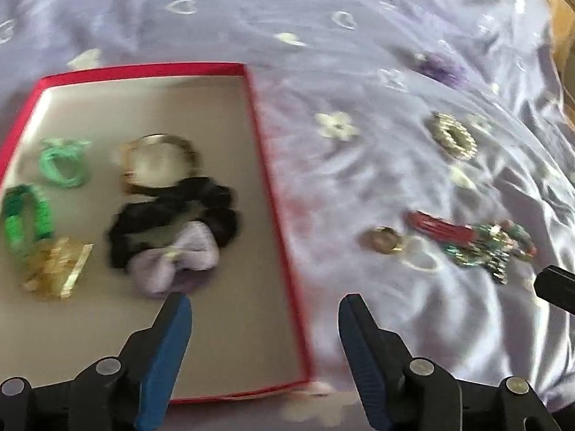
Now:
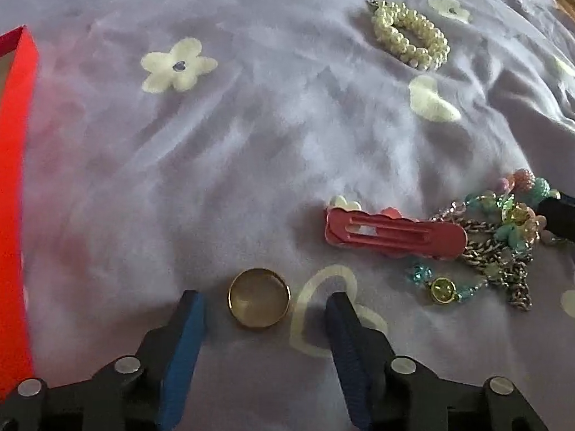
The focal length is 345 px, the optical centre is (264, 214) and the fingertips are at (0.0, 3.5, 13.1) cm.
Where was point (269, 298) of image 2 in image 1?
[392, 241]
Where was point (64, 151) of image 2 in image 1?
[279, 152]
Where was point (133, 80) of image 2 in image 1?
[313, 125]
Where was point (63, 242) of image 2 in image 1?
[288, 197]
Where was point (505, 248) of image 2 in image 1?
[492, 249]
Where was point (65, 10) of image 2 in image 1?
[257, 61]
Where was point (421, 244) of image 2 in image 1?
[453, 234]
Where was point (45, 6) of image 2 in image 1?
[237, 50]
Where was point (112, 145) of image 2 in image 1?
[307, 157]
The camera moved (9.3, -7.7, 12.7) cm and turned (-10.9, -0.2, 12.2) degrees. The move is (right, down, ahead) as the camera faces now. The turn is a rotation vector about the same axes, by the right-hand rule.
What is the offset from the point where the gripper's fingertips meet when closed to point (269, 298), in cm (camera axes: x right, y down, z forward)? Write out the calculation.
Match in image 1: (392, 241)
Lens distortion: small
With the camera's turn undone = (392, 241) rotated by (10.9, 0.2, -12.2) degrees = (391, 147)
Parallax in y = 147 − 298 = -151 px
Pixels from centre = 147 − 214 = -67 px
Depth = (focal length × move down − pixels from centre × move ahead) ÷ parallax = (345 × (-7.7) − (-67) × 12.7) ÷ (-151) = (-2656.5 − (-850.9)) ÷ (-151) = -1805.6 ÷ (-151) = 12.0 cm
Right of the camera = (x − centre x) × depth ÷ focal length = (269 − 264) × 12.0 ÷ 345 = 0.2 cm
Down from the camera = (y − centre y) × depth ÷ focal length = (298 − 214) × 12.0 ÷ 345 = 2.9 cm
From the fingertips = (right, down, depth) − fingertips = (0.2, 2.9, 12.0) − (0.0, 3.5, 13.1) = (0.2, -0.6, -1.1) cm
Would the fingertips close on that exact spot? yes
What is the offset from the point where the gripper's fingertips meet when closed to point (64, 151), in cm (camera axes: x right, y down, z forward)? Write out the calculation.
Match in image 1: (279, 152)
Lens distortion: too large to triangulate
Depth ≈ 14.4 cm
Right of the camera ≈ -9.7 cm
Down from the camera ≈ -3.0 cm
From the fingertips = (right, down, depth) − fingertips = (-9.7, -3.0, 14.4) − (0.0, 3.5, 13.1) = (-9.7, -6.5, 1.3) cm
Would the fingertips close on that exact spot? no
